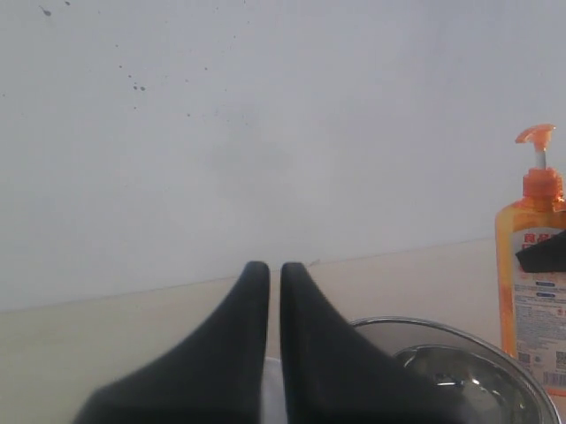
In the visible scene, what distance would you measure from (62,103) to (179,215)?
0.740 feet

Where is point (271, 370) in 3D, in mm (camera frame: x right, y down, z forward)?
(-11, 216, 531)

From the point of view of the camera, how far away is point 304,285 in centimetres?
10.1

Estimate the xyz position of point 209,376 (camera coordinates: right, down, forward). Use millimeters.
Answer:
(-10, 26, 62)

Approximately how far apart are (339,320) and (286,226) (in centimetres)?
66.0

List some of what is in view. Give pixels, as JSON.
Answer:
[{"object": "bottle", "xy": [536, 311]}]

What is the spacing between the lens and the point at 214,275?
0.73 metres

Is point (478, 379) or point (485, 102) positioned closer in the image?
point (478, 379)

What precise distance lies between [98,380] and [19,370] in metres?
0.11

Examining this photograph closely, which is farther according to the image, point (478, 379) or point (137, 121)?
point (137, 121)

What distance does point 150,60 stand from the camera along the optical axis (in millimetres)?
603

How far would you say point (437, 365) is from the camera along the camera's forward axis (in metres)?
0.45

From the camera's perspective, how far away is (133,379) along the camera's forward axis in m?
0.06

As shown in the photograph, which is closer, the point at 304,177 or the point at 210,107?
the point at 210,107

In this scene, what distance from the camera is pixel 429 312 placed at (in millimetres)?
648

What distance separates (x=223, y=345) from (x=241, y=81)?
1.993 ft

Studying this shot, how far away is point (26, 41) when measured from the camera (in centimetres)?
55.4

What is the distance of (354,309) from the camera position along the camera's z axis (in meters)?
0.66
